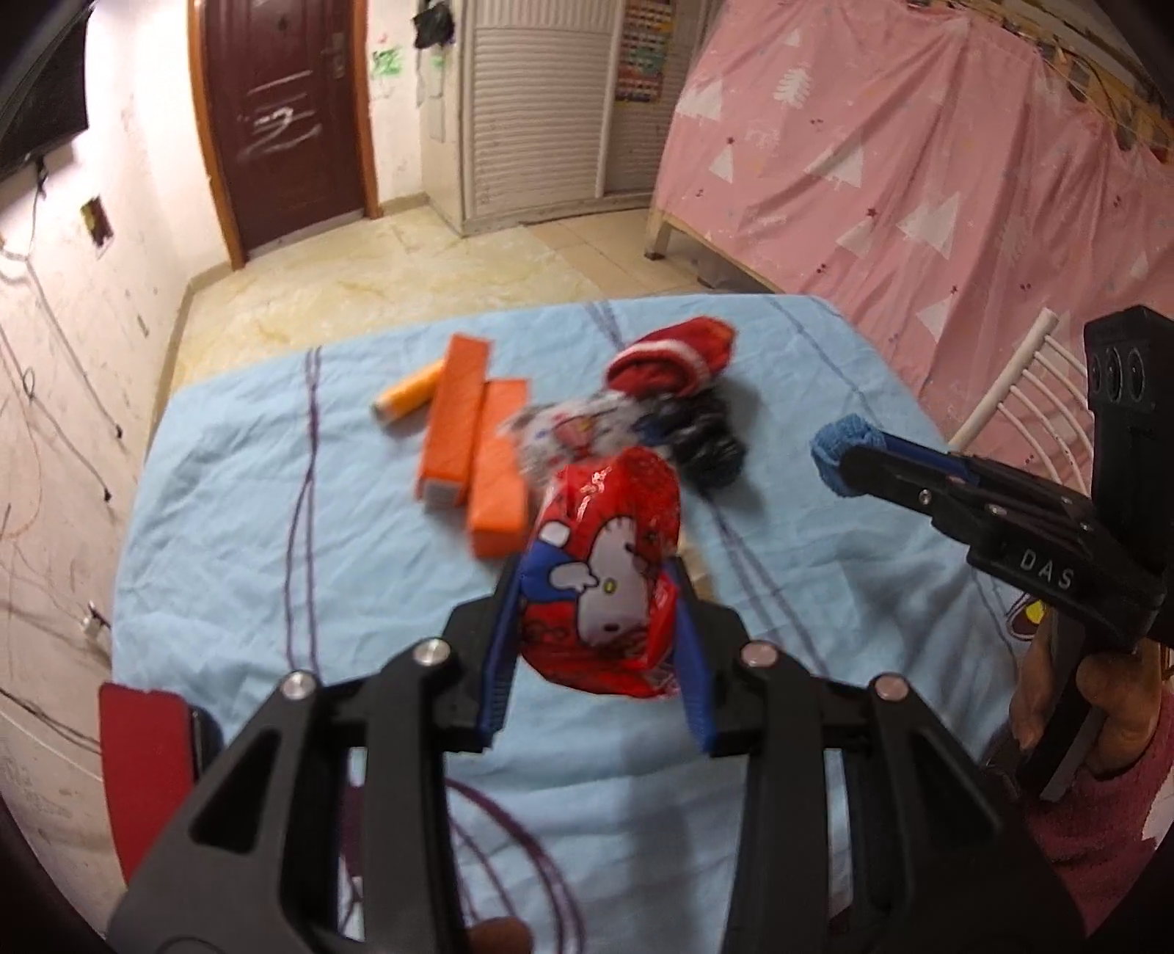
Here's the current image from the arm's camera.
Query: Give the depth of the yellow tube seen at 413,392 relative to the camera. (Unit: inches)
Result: about 9.3 in
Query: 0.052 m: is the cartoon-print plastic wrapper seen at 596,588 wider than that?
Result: no
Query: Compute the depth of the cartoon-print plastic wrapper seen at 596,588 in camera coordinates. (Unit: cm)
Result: about 10.5 cm
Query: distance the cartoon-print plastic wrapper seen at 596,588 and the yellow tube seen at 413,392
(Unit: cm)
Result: about 18.0 cm
